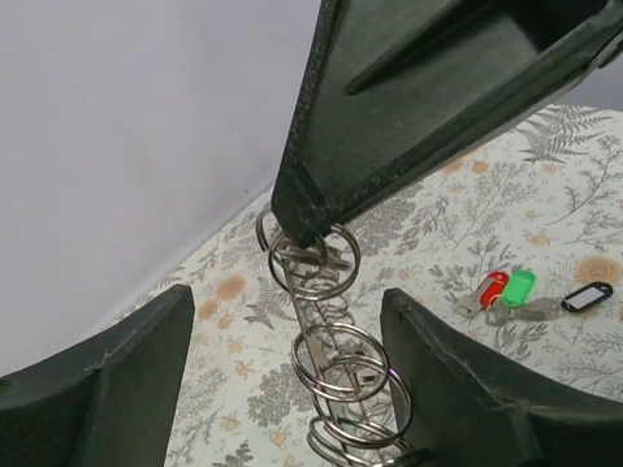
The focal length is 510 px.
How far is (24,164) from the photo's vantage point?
0.573 metres

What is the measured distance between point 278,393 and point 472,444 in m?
0.453

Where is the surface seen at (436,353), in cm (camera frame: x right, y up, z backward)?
(2.4, -2.3, -9.8)

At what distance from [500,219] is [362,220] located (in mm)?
167

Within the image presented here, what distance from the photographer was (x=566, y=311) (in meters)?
0.466

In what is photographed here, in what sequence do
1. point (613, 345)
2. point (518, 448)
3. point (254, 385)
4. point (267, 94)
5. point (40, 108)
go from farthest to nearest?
point (267, 94), point (40, 108), point (254, 385), point (613, 345), point (518, 448)

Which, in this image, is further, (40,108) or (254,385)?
(40,108)

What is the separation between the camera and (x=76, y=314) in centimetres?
67.4

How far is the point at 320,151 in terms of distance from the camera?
4.58 inches

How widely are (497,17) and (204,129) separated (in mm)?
643

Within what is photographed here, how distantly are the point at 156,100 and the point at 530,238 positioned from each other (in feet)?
1.583

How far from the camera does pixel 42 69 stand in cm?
55.5

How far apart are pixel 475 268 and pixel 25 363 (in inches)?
22.72

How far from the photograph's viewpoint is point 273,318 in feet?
1.923

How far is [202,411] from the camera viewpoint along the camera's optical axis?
0.526m

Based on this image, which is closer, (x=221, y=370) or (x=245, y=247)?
(x=221, y=370)

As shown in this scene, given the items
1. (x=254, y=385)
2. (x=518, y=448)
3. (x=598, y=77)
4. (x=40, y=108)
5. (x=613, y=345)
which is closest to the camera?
(x=518, y=448)

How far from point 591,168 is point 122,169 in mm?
568

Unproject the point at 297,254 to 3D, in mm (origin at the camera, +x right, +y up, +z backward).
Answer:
(-4, -5, -127)

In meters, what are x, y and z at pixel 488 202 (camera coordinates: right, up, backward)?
(0.207, 0.037, -0.599)

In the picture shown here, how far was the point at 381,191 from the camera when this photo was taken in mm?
112

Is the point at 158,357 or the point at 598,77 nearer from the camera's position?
the point at 158,357

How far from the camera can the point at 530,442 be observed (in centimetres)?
6.0
